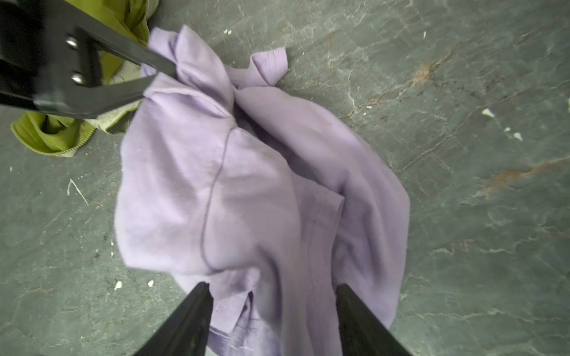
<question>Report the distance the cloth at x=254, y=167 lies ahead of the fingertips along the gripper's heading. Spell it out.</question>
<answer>five centimetres</answer>
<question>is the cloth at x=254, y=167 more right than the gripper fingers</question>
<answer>nope</answer>
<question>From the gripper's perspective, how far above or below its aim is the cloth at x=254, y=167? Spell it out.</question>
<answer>up: four centimetres</answer>
